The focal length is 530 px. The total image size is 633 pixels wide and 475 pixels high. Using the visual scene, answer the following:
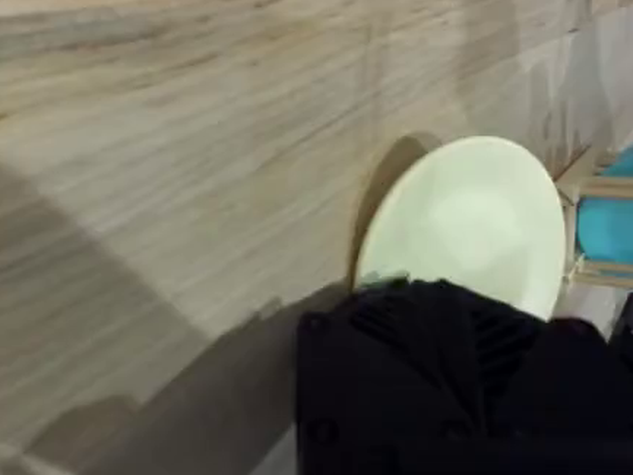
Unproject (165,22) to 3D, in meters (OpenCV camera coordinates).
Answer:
(-0.035, -0.050, 0.123)

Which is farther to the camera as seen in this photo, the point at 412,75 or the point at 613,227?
the point at 613,227

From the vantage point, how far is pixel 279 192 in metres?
0.160

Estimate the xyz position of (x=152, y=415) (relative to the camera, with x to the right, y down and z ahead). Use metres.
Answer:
(-0.041, 0.045, 0.130)

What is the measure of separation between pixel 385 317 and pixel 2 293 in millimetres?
105

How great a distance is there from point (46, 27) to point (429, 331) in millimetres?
123

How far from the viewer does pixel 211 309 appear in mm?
142

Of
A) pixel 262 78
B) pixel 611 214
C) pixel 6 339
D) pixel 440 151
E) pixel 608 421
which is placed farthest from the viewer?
pixel 611 214

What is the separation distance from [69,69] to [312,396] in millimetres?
92

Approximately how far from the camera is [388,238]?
0.205m

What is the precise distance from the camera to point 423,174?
0.209 metres

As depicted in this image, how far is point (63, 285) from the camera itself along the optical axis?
108 mm

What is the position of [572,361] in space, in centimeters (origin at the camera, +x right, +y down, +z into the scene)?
(6.5, 3.2, 14.0)

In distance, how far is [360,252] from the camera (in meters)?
0.197

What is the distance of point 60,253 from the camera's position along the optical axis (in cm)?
10.7

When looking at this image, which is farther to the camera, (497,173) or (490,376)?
(497,173)

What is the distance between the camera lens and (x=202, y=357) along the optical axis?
142mm

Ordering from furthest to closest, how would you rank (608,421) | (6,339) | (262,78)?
(262,78), (608,421), (6,339)

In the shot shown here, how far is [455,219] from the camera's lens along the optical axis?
0.211 meters

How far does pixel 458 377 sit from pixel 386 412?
0.077 ft

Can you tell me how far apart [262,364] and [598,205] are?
0.348 meters

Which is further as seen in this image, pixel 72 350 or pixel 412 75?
pixel 412 75

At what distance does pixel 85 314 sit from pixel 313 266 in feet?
0.267
